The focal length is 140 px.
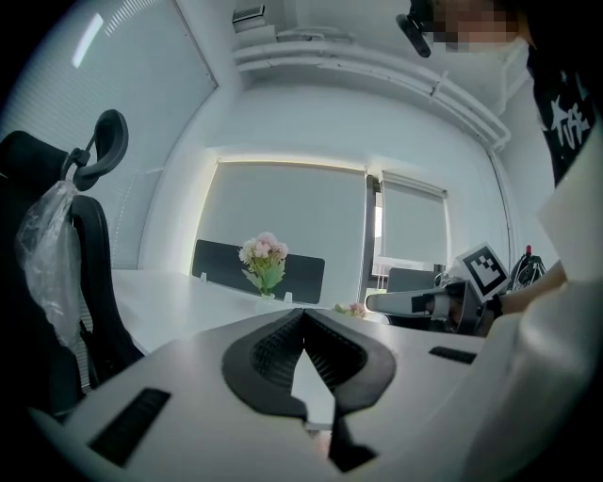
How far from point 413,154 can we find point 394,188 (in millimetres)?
310

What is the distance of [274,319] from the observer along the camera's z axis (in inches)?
3.45

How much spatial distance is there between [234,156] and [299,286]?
3.651ft

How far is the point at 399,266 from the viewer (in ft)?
2.975

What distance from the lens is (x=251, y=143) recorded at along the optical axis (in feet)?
2.915

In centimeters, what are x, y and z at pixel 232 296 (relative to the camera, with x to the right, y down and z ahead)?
(-33.3, 26.7, 61.7)

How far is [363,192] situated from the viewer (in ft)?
3.021

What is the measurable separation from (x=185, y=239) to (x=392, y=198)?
1.576 meters

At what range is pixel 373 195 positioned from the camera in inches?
40.24

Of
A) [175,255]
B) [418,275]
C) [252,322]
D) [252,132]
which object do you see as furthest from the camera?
[252,132]

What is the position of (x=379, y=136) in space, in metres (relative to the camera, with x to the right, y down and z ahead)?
(0.583, -0.780, 0.847)

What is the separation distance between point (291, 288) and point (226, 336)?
65.3cm

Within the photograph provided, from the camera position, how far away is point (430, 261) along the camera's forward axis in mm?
868

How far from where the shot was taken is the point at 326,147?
0.847 m

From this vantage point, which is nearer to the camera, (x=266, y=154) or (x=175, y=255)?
(x=175, y=255)

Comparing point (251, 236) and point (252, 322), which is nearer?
point (252, 322)

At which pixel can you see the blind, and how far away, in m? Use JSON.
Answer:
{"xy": [283, 207], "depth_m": 0.930}

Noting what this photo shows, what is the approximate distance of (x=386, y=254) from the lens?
0.883m
